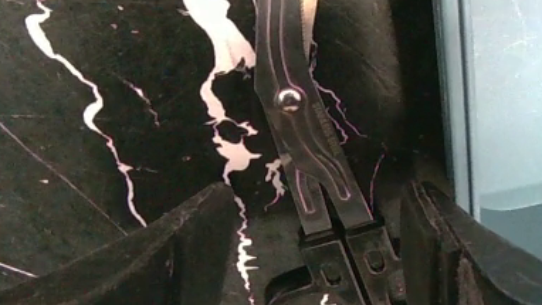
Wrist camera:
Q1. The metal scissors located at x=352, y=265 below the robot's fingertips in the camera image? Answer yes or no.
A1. Yes

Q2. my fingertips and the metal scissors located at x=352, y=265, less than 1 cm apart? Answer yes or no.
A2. No

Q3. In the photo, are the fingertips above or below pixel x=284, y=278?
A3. Above

